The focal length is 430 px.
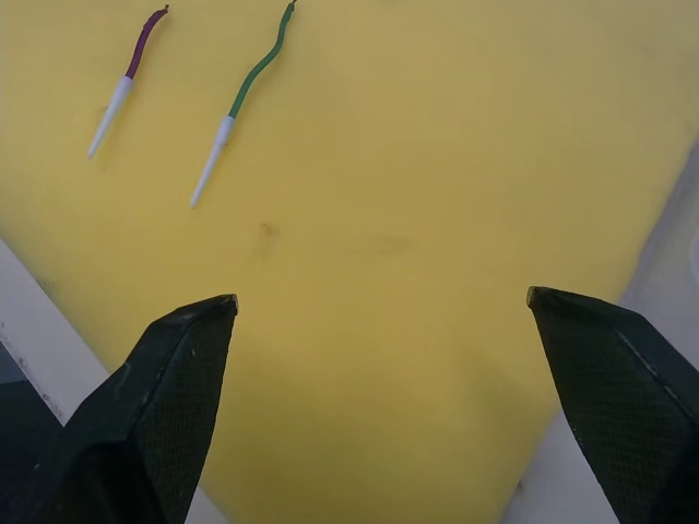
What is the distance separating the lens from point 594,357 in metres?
0.076

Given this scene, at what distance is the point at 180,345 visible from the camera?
7.1cm

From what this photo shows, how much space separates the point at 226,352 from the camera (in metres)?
0.096

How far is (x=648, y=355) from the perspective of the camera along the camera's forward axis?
6.5 cm

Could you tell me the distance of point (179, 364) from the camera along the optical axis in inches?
2.71

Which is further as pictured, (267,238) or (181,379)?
(267,238)

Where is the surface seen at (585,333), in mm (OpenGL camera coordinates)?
(45, -13, -80)

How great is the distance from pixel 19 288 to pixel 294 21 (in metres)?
0.174

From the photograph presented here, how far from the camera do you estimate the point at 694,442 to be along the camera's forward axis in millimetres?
56

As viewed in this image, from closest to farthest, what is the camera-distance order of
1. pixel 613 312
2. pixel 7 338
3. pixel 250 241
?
pixel 613 312 → pixel 7 338 → pixel 250 241

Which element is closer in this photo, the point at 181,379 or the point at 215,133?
the point at 181,379

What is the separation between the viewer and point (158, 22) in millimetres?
199

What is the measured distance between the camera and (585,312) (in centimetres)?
8.0

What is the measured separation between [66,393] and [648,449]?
0.137 meters

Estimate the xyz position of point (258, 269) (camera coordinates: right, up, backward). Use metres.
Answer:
(-0.033, -0.001, -0.153)

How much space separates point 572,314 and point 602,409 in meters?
0.019

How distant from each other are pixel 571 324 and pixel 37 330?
0.145 m

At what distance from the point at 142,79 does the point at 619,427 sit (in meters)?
0.207

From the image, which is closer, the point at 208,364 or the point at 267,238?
the point at 208,364

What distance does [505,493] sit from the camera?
0.438 ft

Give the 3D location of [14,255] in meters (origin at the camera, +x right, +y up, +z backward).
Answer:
(-0.113, 0.004, -0.141)

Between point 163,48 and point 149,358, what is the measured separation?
0.178 metres

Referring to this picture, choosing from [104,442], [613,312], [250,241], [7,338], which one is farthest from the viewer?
[250,241]
